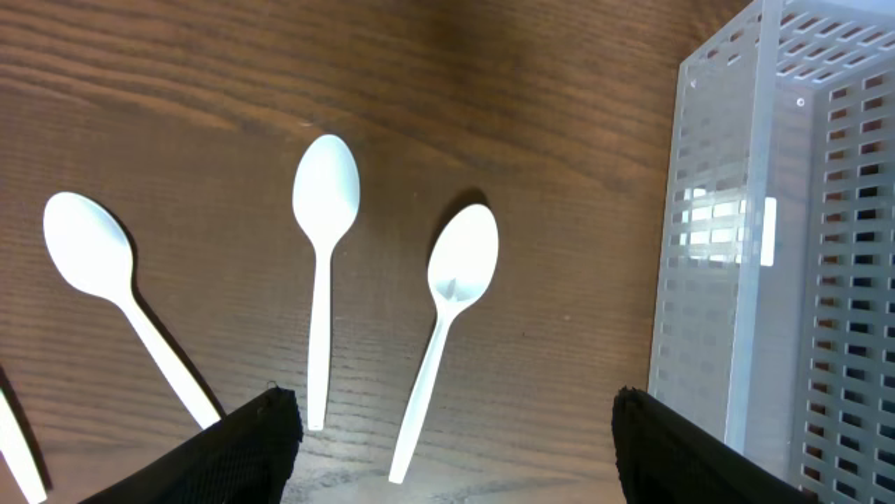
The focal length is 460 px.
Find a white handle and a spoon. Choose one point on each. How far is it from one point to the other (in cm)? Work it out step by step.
White handle: at (175, 371), depth ≈ 25.0 cm
Spoon: at (88, 245), depth ≈ 24.5 cm
Gap across the image ≈ 8.3 cm
Depth gap = 25.0 - 24.5 = 0.5 cm
Straight-line distance = sqrt(gap across the image^2 + depth gap^2) = sqrt(8.3^2 + 0.5^2) = 8.3 cm
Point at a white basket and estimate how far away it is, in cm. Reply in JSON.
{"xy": [772, 368], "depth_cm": 30.0}
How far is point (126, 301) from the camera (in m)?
0.247
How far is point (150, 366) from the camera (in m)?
0.251
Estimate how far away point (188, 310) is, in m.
0.254
